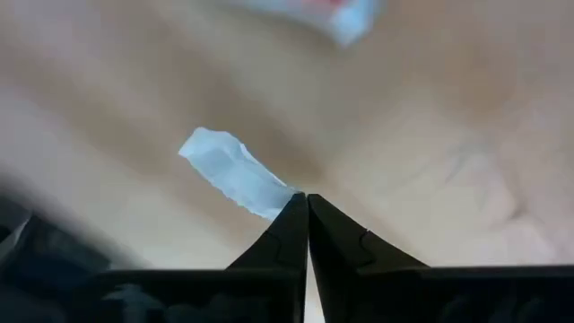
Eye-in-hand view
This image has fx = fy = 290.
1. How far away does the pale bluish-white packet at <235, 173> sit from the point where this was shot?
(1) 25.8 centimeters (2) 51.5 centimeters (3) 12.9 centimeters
3
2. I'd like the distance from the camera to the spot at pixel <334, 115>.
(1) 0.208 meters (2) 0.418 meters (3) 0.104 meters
3
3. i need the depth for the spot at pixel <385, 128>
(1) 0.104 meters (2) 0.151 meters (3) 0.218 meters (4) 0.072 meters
1
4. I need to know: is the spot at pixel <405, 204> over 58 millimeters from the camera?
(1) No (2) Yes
2
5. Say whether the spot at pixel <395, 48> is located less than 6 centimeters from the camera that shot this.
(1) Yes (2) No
2
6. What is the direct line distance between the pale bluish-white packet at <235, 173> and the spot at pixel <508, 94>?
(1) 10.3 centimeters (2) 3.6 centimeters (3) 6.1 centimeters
1
